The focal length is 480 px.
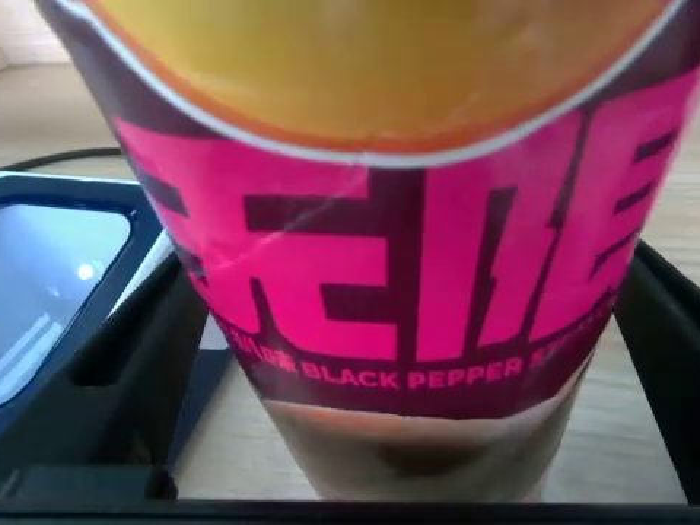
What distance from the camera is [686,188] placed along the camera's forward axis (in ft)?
0.74

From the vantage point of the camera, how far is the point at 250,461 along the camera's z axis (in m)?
0.16

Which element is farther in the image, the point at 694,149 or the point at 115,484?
the point at 694,149

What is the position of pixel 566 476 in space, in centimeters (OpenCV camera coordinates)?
(6.6, 6.5, 14.1)

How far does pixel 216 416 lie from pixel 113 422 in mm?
101

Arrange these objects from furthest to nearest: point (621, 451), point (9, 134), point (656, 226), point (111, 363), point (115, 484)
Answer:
point (9, 134) → point (656, 226) → point (621, 451) → point (111, 363) → point (115, 484)

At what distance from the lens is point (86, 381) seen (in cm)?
8.3

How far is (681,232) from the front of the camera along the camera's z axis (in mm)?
205

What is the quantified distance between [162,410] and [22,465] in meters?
0.03

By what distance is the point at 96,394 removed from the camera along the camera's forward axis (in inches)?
3.09

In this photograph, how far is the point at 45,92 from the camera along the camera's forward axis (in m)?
0.41

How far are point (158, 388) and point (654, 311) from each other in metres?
0.10

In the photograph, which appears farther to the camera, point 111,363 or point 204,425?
point 204,425

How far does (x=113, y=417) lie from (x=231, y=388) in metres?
0.10

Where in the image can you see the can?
(407, 250)

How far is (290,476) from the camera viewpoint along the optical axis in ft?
0.50

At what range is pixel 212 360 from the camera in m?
0.18

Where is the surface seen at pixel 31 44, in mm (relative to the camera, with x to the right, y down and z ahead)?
(-282, -194, 440)
